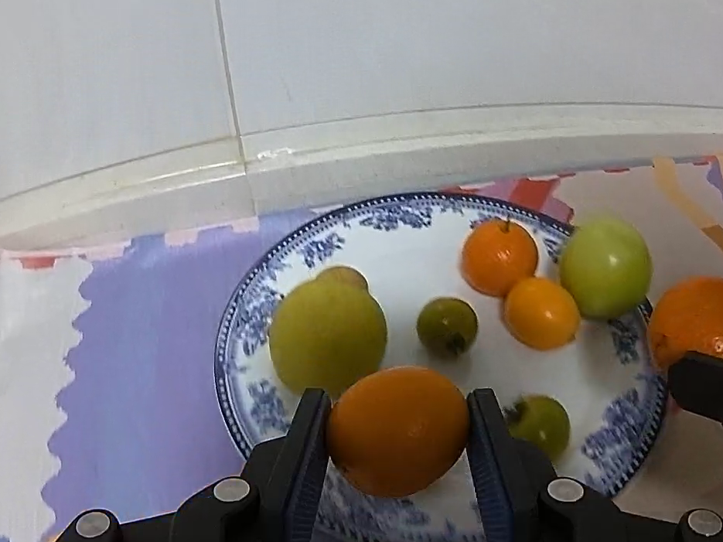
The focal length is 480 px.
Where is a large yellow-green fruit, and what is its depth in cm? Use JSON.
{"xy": [327, 333], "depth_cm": 17.8}
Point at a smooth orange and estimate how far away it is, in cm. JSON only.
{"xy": [396, 431], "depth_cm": 10.3}
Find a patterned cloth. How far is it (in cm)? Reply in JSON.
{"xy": [52, 385], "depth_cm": 20.3}
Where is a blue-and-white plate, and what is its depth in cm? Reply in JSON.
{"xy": [404, 242], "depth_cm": 28.0}
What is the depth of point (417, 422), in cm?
10.4
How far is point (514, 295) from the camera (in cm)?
21.8
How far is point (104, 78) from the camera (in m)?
0.22
